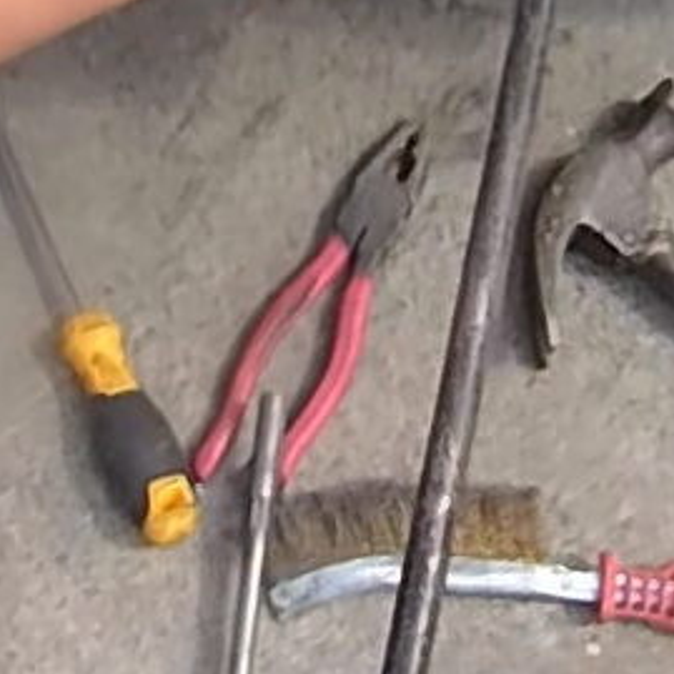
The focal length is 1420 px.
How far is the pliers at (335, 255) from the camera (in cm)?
62.9
